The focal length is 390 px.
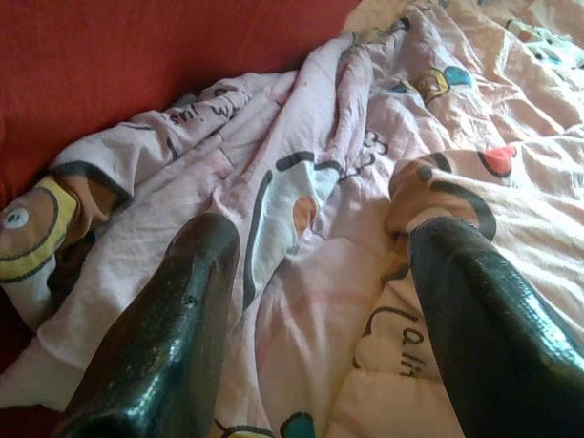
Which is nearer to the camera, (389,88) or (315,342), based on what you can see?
(315,342)

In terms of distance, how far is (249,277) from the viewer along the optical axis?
0.280 meters

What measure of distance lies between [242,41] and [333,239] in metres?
0.204

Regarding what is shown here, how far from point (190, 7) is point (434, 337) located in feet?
0.860

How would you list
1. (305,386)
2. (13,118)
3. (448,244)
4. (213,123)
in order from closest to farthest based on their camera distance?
(448,244), (13,118), (305,386), (213,123)

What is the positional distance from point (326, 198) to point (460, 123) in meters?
0.262

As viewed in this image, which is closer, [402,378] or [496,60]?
[402,378]

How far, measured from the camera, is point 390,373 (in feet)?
0.795

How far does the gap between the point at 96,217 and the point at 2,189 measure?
0.053m

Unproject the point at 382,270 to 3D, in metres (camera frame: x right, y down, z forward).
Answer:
(0.069, 0.040, 0.296)

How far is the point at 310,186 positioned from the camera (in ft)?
1.073

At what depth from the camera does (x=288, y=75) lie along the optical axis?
0.423 metres

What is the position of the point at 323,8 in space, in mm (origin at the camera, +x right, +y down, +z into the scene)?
(36, -246, 442)

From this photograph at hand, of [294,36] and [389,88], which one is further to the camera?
[389,88]

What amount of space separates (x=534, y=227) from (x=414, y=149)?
19.8cm

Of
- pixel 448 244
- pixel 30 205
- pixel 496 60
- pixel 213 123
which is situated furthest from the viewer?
pixel 496 60

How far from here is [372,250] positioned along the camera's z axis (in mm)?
308

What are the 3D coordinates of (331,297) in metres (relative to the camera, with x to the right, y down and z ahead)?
(0.030, 0.060, 0.296)

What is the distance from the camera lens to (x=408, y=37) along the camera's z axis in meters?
0.624

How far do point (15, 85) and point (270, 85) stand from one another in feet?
0.846

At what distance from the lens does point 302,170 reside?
0.327m

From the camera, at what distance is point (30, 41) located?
0.541ft

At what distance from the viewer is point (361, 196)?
361 mm
